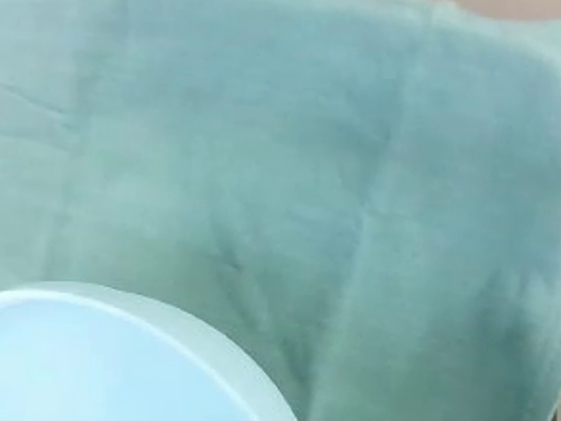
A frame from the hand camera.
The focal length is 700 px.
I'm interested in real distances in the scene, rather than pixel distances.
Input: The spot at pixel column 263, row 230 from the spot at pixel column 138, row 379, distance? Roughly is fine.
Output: The spot at pixel column 138, row 379 lies at a distance from the spot at pixel column 263, row 230 of about 9 centimeters.
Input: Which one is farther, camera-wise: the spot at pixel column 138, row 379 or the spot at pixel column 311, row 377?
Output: Of the spot at pixel column 138, row 379 and the spot at pixel column 311, row 377, the more remote from the camera is the spot at pixel column 311, row 377.
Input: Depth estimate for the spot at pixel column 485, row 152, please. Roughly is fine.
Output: The scene depth at the spot at pixel column 485, row 152 is 22 centimeters.
